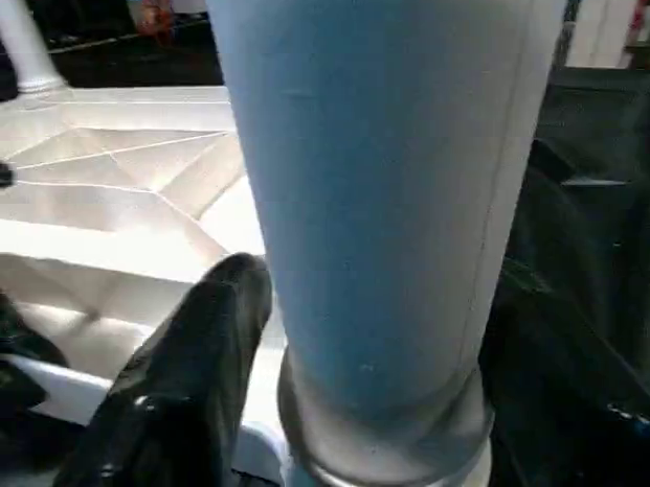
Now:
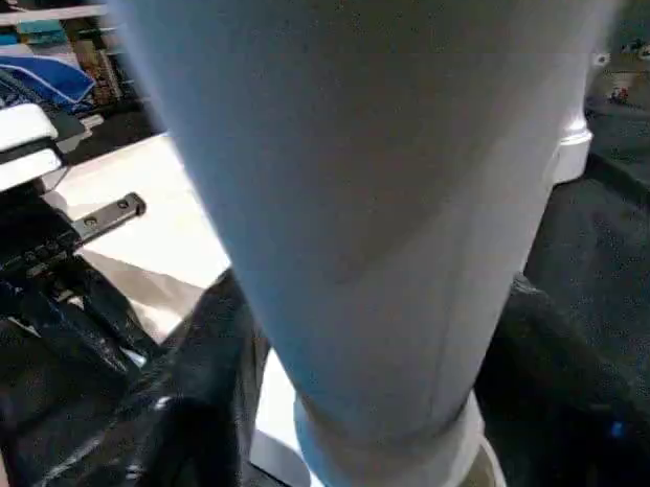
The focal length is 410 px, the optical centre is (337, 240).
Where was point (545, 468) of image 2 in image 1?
on the gripper
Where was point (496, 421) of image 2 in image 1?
on the gripper
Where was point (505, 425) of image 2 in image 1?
on the gripper
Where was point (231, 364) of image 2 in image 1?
on the gripper
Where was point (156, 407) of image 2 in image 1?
on the gripper
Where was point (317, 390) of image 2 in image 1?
on the gripper
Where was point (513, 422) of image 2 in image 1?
on the gripper
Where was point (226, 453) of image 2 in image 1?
on the gripper
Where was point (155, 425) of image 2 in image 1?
on the gripper
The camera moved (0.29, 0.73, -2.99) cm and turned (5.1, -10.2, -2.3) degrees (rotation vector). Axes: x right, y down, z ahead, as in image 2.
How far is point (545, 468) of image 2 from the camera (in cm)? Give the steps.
Same point in image 1: it moves with the camera, so can't triangulate
Depth by eye ~ 6.2 cm
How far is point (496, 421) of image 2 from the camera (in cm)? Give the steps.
Same point in image 1: it moves with the camera, so can't triangulate
Depth by eye ~ 7.2 cm
